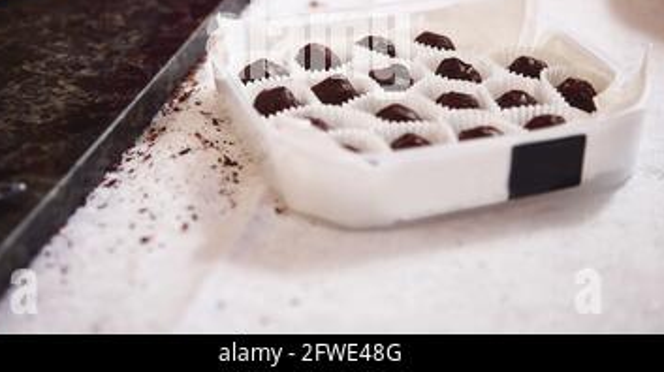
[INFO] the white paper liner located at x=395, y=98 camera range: 85.6 cm
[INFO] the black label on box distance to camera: 78.8 cm
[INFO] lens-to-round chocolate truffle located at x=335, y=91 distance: 86.4 cm
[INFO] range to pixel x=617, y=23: 109.1 cm
